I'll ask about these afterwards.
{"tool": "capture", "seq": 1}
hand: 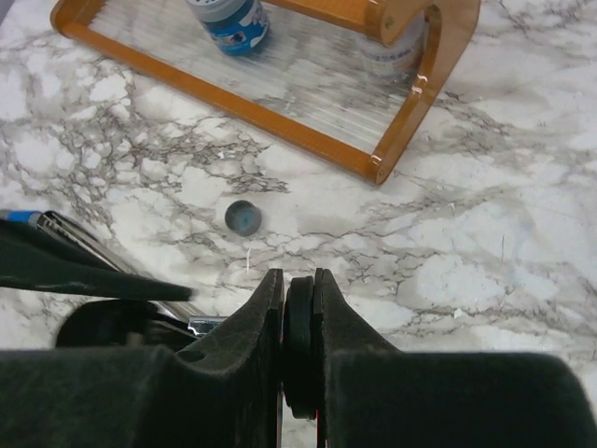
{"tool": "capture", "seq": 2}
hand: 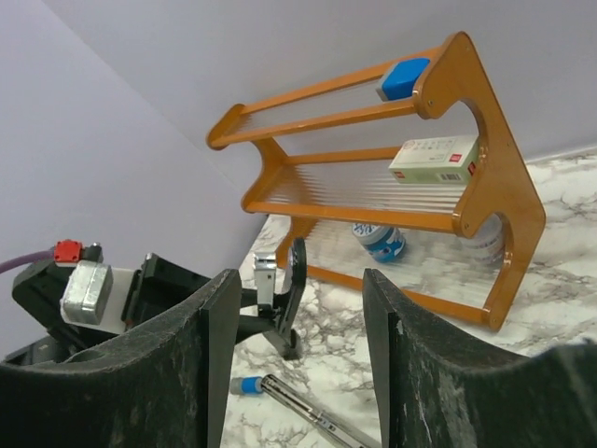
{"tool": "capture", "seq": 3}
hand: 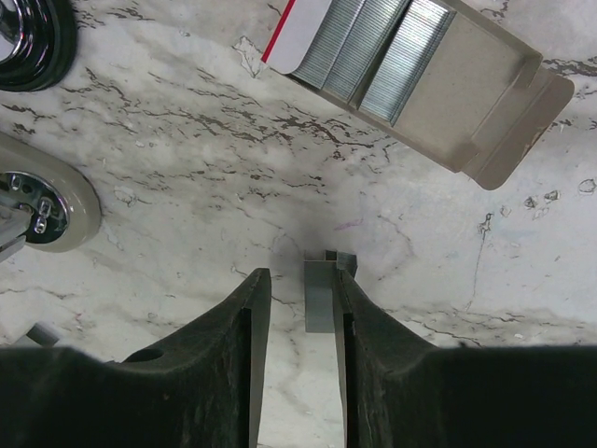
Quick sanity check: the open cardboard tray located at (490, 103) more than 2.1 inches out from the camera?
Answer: yes
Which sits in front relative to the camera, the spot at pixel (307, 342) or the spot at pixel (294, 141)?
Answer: spot at pixel (294, 141)
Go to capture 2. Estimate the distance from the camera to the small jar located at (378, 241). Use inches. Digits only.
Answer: 25.3
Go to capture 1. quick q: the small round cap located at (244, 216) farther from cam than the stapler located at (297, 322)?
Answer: yes
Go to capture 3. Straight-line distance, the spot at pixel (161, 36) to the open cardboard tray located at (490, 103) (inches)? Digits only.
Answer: 4.1
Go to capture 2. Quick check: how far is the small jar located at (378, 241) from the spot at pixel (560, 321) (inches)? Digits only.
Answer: 10.7
